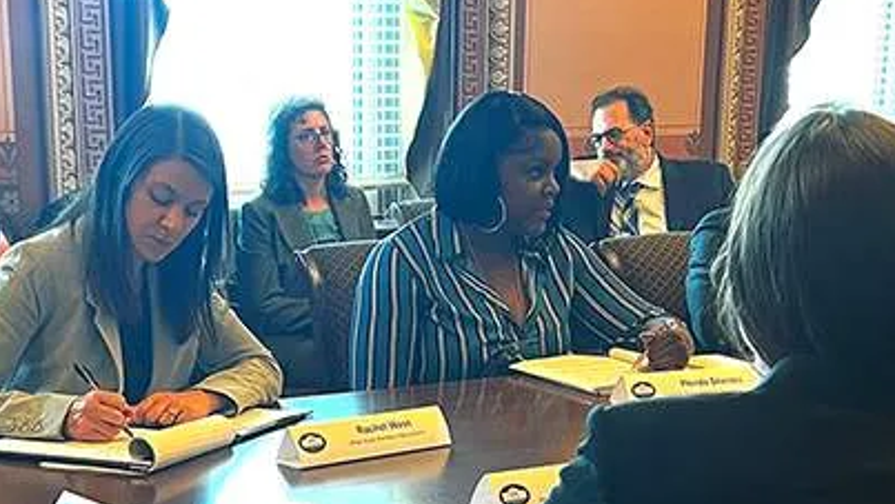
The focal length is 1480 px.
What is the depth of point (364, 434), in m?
1.99
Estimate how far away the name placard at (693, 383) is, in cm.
233.2
